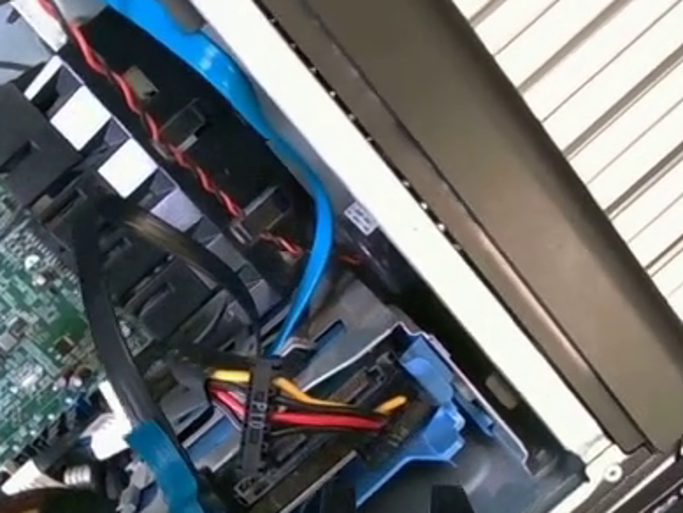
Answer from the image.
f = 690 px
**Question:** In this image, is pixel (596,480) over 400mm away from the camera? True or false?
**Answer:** False

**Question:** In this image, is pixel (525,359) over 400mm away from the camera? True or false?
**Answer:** False

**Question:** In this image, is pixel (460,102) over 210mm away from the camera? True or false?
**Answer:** False

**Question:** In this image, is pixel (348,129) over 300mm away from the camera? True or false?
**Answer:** False

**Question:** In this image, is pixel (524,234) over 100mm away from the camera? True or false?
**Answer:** True

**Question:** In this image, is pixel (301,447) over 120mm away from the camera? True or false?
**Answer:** True

